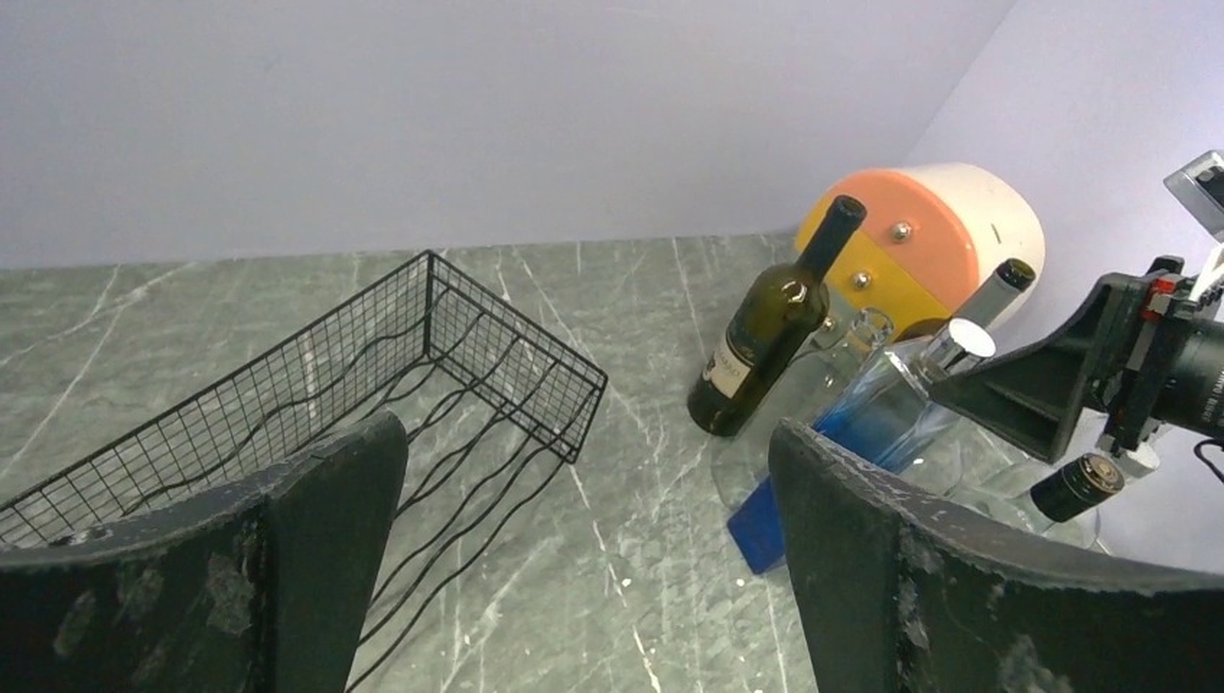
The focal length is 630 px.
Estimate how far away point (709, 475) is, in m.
0.656
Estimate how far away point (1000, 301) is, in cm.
52.5
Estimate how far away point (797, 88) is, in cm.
79.1
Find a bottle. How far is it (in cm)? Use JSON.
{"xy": [784, 309], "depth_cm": 56.1}
